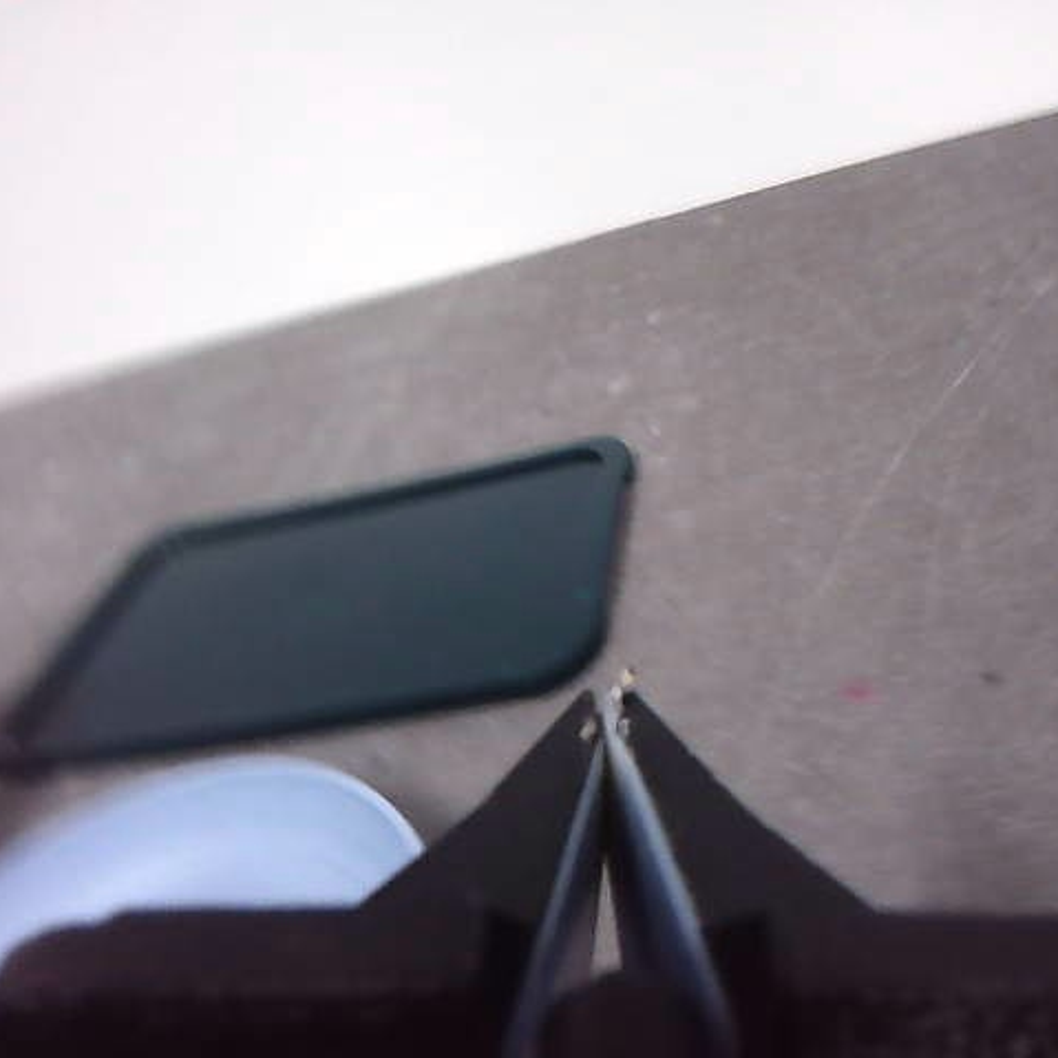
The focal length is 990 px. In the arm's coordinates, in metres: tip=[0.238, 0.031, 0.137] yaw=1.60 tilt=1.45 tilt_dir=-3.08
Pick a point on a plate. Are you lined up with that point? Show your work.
Plate: pixel (248, 831)
Where the gripper would land if it went straight down: below the image
Error right in the image ~ -0.157 m
Error up in the image ~ 0.145 m
Image right, in the arm's axes = (cos(yaw), sin(yaw)) = (cos(1.60), sin(1.60)) = (-0.029, 1.000)
Image up, in the arm's axes = (-sin(yaw), cos(yaw)) = (-1.000, -0.029)
Move = error right * image right + error up * image up = -0.157 * (-0.029, 1.000) + 0.145 * (-1.000, -0.029) = (-0.140, -0.161) m
New position = tip + move = (0.238, 0.031) + (-0.140, -0.161) = (0.098, -0.130) m
Length of the move = sqrt((-0.140)**2 + (-0.161)**2) = 0.213 m
Lined up (within 0.02 m)? 0.213 >= 0.02, so no
